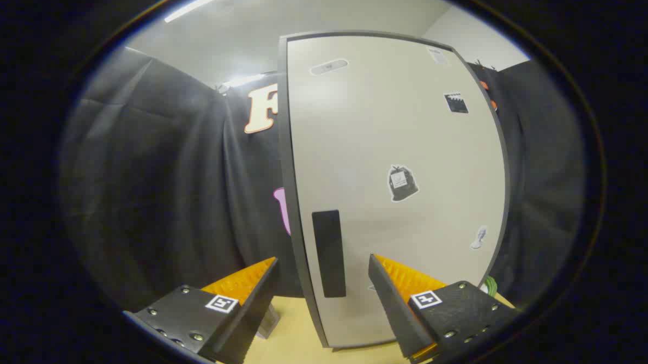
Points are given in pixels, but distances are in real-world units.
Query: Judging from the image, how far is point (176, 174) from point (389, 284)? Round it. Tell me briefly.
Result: About 0.86 meters apart.
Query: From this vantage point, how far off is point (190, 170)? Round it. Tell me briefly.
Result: I'd say 0.67 meters.
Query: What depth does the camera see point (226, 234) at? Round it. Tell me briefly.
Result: The depth is 0.77 meters.
